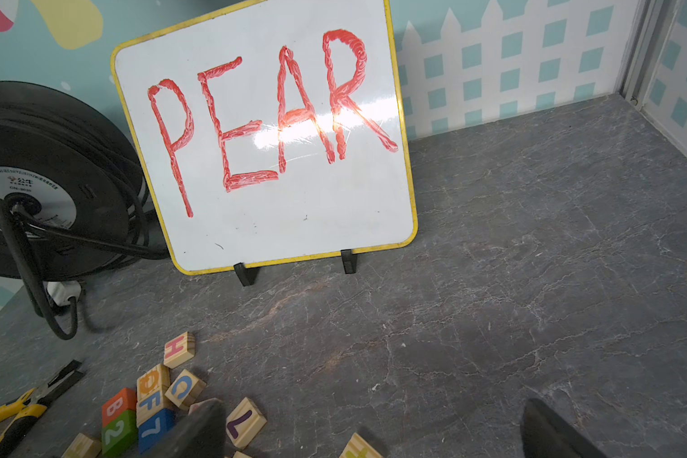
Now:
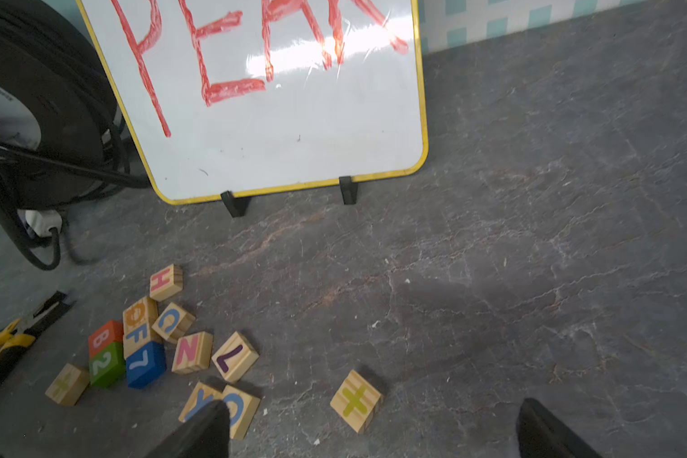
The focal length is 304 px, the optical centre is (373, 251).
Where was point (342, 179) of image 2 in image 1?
[343, 251]
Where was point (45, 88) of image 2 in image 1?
[86, 178]
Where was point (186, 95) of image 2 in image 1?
[209, 183]
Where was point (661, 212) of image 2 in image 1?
[619, 280]
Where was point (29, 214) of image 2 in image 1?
[51, 285]
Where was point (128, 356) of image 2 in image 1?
[140, 424]
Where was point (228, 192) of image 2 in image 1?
[240, 264]
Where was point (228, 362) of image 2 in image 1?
[238, 427]
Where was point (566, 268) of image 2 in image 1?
[542, 332]
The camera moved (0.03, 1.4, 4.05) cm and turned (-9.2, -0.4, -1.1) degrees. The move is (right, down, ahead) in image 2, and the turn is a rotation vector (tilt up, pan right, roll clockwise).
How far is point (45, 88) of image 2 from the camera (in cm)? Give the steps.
Match in image 1: (86, 178)
Lens distortion: small, but non-square pixels can throw off triangulation
Depth ~ 36.5 cm
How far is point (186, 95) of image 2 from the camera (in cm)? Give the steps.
Match in image 1: (209, 183)
Lens distortion: small, but non-square pixels can throw off triangulation
Depth ~ 34.2 cm
